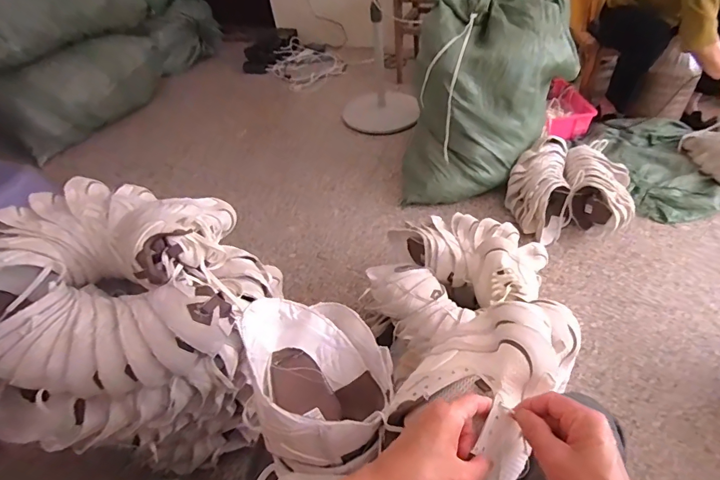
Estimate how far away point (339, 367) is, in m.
0.412
